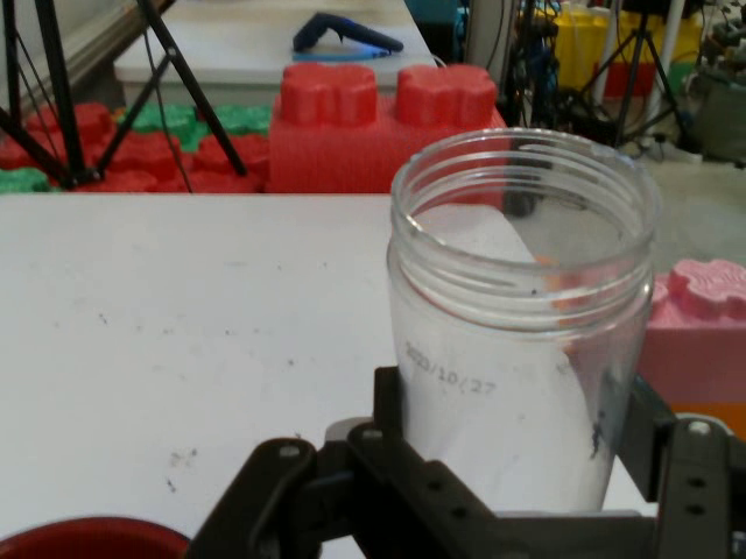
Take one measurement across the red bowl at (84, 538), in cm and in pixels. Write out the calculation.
Real size ~ 8.4 cm
Opposite edges: (9, 538), (187, 538)
Size in the image = 187 - 9 = 178 px
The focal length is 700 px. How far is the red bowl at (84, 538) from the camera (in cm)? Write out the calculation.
Depth = focal length * real size / size in the image = 700 * 8.4 / 178 = 33.0 cm
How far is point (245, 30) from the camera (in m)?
1.56
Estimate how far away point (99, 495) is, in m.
0.44
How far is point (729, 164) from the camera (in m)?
2.40
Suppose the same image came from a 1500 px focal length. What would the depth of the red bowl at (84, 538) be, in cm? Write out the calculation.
Depth = focal length * real size / size in the image = 1500 * 8.4 / 178 = 70.8 cm
